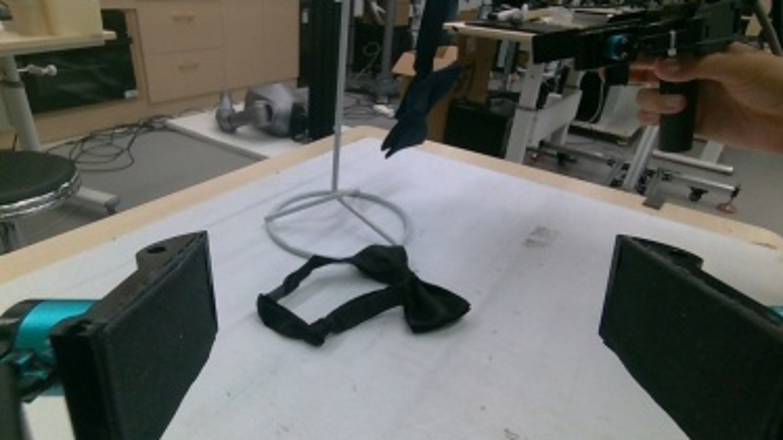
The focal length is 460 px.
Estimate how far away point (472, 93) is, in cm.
232.5
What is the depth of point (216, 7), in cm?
274.1
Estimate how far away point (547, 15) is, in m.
2.10
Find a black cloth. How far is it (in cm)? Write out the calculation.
Location: (434, 306)
Edges: (257, 306), (432, 285)
Span in pixels = √((432 − 257)² + (306 − 285)²) = 176 px
Physical span ≈ 12.6 cm
Depth = focal length × physical span / span in pixels = 460 × 12.6 / 176 = 32.9 cm
